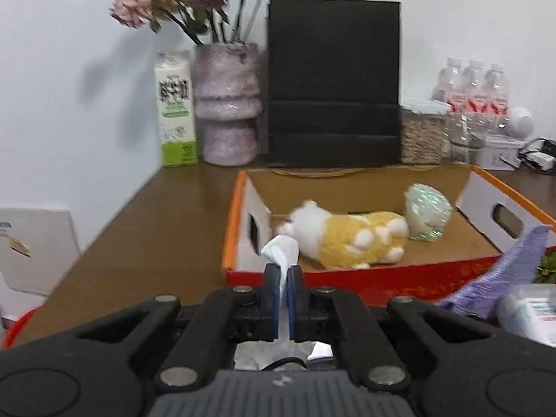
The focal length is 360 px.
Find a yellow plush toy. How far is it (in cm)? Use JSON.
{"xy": [340, 241], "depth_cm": 32.6}
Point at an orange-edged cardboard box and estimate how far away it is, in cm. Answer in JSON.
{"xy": [494, 215], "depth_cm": 39.8}
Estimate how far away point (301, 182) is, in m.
0.460
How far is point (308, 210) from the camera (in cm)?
38.8
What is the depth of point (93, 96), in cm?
76.1
